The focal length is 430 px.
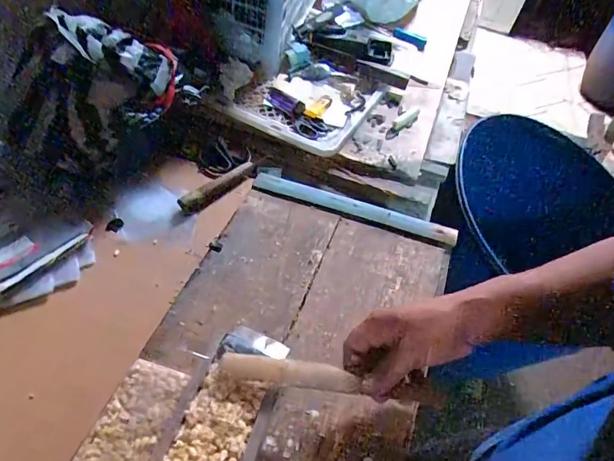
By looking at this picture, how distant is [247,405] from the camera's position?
42.0 centimetres

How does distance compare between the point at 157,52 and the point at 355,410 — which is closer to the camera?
the point at 355,410

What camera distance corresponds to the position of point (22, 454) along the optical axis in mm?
507

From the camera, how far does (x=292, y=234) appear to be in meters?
0.619

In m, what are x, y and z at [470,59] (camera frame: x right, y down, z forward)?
(0.455, -0.475, 1.189)

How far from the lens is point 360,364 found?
42.9 centimetres

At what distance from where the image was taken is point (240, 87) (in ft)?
2.734

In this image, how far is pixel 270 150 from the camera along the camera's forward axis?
78.9 centimetres

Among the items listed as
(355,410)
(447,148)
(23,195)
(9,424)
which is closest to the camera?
(355,410)

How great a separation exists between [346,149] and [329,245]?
0.249 metres

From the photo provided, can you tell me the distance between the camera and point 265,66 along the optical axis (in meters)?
0.878

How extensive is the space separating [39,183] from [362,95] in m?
0.625

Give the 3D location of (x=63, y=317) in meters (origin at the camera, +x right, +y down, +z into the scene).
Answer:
(-0.323, 0.115, 0.568)

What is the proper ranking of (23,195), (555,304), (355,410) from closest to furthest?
(555,304) < (355,410) < (23,195)

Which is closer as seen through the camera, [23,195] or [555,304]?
[555,304]

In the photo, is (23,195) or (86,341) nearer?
(86,341)

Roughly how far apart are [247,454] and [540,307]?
30.5cm

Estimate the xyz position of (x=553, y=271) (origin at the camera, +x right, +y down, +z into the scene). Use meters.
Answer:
(0.230, 0.039, 0.400)

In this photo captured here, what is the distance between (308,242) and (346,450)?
10.86 inches

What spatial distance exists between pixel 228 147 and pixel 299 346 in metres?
0.414

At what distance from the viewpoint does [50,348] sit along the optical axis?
55.7cm

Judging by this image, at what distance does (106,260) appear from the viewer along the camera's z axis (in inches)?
23.98

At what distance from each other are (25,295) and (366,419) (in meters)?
0.461
